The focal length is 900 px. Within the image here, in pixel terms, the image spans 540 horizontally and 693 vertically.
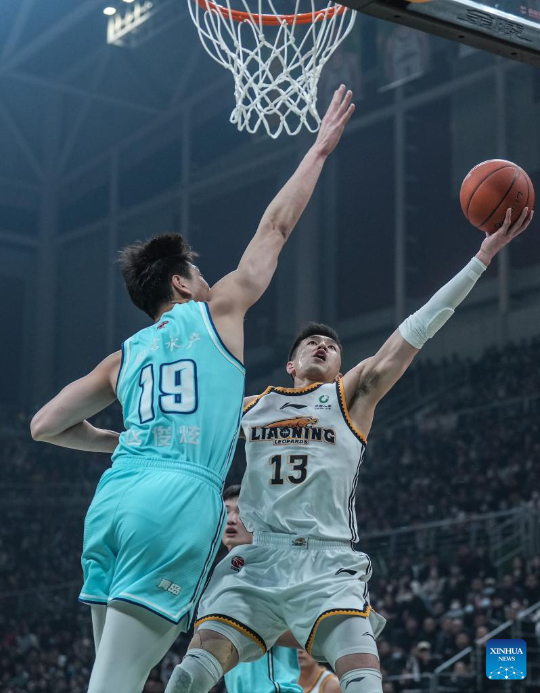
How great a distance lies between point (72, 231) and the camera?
966 inches

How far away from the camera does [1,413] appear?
2116cm

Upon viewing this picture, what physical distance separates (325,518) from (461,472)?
1198 cm

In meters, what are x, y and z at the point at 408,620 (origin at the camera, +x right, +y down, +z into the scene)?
(1.87, 3.71, 12.17)

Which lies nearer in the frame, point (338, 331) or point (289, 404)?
point (289, 404)

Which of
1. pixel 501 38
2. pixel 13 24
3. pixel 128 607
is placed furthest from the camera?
pixel 13 24

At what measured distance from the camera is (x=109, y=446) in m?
3.64

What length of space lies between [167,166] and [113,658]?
21941 mm

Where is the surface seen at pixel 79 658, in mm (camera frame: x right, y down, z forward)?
(-3200, 5235, 15133)

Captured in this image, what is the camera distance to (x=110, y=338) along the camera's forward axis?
22.6 metres

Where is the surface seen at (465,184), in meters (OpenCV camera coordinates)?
(1.03, -0.86, 4.75)

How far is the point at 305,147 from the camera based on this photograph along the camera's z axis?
20.8 m

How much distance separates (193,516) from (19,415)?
19.3 m

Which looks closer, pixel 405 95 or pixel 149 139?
pixel 405 95

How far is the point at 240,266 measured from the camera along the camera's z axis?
333 centimetres

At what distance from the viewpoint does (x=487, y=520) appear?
1374cm

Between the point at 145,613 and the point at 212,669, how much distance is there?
36.3 inches

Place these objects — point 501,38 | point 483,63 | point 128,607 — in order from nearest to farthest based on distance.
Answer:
point 128,607 → point 501,38 → point 483,63

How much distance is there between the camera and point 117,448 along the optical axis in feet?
10.3

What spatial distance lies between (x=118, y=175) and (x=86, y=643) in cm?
1322

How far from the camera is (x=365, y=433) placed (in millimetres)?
4207

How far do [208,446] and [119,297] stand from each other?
67.9ft

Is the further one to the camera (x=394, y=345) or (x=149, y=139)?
(x=149, y=139)
